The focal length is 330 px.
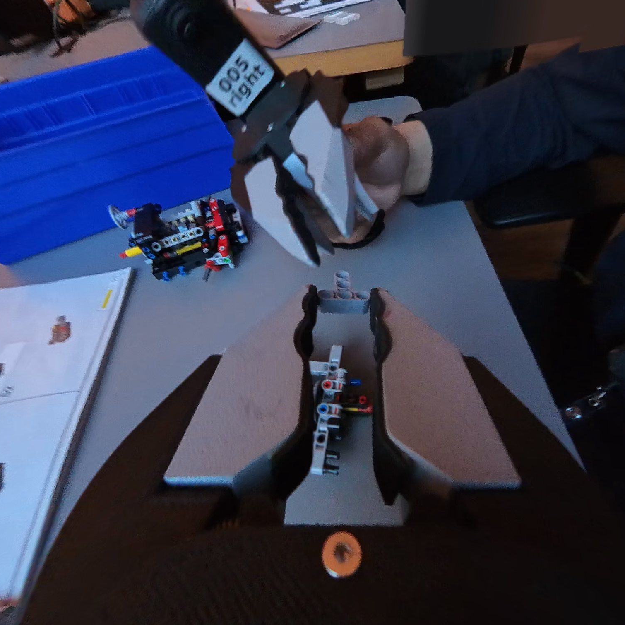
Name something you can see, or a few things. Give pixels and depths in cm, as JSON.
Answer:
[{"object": "bigger model", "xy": [184, 238], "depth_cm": 32.9}, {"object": "small half-built model", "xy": [328, 410], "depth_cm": 20.6}, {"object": "blue bin", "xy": [77, 147], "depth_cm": 33.8}, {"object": "open booklet", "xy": [25, 397], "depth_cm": 28.1}]

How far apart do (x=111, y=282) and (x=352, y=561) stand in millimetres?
364

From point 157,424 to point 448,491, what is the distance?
63 mm

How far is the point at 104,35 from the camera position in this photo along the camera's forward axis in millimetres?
675

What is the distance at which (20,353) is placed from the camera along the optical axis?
0.312 meters

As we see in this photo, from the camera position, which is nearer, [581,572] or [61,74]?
[581,572]

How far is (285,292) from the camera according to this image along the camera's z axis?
30.7 cm

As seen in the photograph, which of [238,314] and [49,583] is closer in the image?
[49,583]

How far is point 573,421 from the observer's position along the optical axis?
0.790 feet

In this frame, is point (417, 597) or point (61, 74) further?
point (61, 74)

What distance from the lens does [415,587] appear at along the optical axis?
0.144 ft

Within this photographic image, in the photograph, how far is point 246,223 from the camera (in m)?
0.378

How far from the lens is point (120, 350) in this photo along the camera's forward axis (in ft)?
0.986

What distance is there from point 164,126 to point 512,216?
369mm

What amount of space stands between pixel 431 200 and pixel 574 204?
0.166 m

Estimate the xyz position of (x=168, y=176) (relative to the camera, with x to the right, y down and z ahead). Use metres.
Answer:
(-0.154, -0.148, 0.389)

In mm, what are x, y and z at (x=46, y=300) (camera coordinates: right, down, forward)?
(-251, -11, 348)

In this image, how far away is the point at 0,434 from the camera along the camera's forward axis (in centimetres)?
26.5
